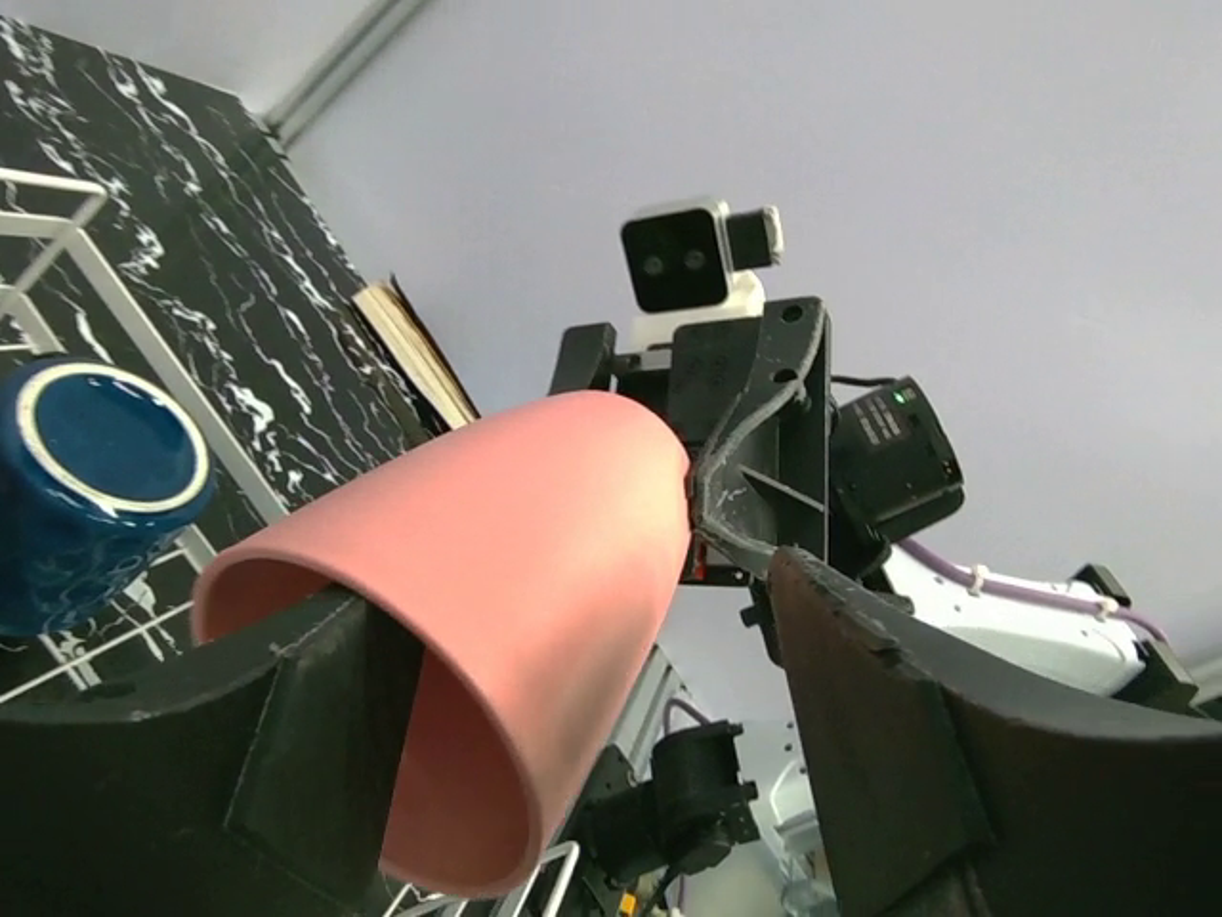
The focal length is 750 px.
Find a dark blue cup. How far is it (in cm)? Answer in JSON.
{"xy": [104, 459], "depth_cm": 28.1}
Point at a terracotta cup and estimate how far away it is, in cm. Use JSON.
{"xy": [524, 539], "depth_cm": 13.4}
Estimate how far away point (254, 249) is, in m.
0.660
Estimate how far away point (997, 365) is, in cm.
74.4
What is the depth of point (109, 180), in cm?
55.5
